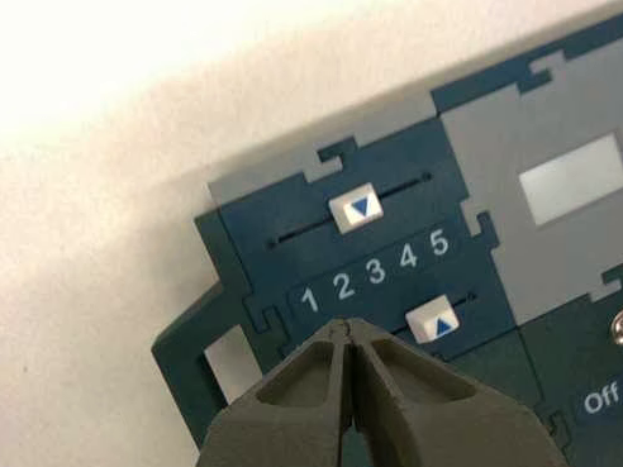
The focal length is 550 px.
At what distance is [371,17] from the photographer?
0.308 metres

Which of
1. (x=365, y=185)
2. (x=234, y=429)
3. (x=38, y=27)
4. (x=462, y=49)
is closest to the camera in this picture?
(x=234, y=429)

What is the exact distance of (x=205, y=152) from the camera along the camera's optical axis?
300mm

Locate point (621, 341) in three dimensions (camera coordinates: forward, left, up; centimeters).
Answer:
(24.6, -14.0, -4.9)

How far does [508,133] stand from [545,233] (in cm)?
4.7

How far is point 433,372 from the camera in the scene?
10.0 centimetres

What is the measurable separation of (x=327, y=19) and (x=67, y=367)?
23.8 centimetres

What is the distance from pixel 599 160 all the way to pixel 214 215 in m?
0.169

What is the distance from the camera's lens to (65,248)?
292 mm

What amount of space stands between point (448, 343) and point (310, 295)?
6.4 cm

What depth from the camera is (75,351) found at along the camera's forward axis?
0.969 feet

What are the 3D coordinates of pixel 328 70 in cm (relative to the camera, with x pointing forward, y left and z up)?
(30.7, -1.0, 9.1)

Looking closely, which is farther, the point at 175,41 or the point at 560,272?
the point at 175,41

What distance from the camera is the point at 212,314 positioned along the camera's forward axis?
219 millimetres

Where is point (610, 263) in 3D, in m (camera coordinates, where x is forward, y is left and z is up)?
(0.245, -0.134, -0.014)

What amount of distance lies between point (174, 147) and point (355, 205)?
124mm

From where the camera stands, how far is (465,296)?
235mm

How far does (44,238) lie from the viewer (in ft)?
0.952

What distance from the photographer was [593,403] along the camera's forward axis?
0.247 metres

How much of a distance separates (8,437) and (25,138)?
162 millimetres

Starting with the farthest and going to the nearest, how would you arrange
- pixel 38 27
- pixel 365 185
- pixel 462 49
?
1. pixel 462 49
2. pixel 38 27
3. pixel 365 185

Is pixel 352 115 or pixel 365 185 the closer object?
pixel 365 185
